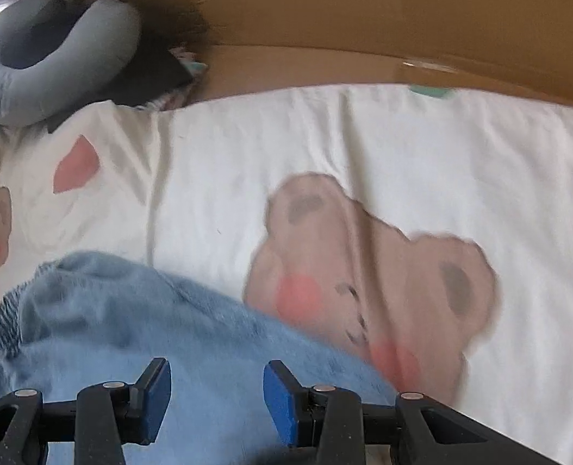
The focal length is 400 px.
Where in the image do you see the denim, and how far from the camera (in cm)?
[141, 333], 23.5 cm

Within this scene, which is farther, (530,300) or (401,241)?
(401,241)

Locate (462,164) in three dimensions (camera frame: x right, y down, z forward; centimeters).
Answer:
(14.0, -5.6, 29.5)

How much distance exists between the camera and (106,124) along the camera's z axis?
14.18 inches

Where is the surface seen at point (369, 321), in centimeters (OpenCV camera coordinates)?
(5.7, 5.9, 26.6)

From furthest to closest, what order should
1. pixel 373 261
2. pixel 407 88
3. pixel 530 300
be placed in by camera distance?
pixel 407 88 > pixel 373 261 > pixel 530 300

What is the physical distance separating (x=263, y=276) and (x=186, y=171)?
0.402ft

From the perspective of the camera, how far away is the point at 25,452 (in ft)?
0.18

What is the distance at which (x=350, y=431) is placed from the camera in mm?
73

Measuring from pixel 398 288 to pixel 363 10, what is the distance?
0.993ft

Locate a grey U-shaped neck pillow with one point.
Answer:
(49, 61)

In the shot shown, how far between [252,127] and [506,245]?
0.752 ft

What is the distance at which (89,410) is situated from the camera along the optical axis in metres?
0.07

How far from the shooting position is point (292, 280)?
0.934 feet

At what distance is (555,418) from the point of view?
7.60 inches

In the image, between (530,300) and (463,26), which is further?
(463,26)

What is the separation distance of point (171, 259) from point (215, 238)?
0.127 ft

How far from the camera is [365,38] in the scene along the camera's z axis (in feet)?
1.38

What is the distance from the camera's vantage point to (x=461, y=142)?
0.30 metres
